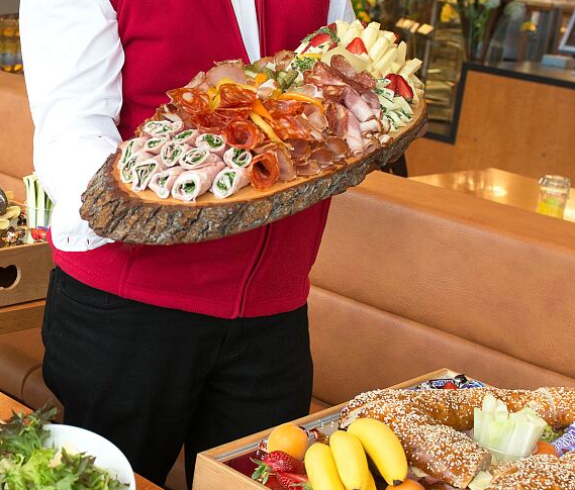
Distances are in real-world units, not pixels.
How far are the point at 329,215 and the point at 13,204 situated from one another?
3.09 feet

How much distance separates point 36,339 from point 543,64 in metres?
4.68

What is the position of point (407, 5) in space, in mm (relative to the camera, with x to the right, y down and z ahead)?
(989, -1965, 9255)

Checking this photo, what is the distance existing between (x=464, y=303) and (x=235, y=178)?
4.35 feet

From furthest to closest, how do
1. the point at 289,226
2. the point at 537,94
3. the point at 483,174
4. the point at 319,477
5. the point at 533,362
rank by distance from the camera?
the point at 537,94 → the point at 483,174 → the point at 533,362 → the point at 289,226 → the point at 319,477

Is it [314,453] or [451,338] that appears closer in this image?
[314,453]

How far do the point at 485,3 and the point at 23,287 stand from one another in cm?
515

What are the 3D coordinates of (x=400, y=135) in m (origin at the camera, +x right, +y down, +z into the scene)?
(0.17, -0.17, 1.76)

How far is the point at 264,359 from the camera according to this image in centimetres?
194

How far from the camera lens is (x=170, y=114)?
5.29 feet

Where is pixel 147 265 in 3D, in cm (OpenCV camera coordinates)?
(-22, 3, 179)

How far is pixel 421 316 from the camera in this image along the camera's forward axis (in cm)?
284

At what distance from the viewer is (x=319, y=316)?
10.0 feet

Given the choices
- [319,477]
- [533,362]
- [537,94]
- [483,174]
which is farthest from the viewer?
[537,94]

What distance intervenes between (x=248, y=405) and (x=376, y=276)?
1.02 meters

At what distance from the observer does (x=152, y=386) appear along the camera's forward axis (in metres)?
1.86

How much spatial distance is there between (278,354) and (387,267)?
98 cm

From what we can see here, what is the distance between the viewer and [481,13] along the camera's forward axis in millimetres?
7396

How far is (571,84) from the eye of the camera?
6.42 metres

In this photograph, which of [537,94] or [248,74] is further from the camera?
[537,94]

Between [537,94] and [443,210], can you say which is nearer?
[443,210]

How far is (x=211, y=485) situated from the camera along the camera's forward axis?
1.62 m

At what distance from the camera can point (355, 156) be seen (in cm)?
167
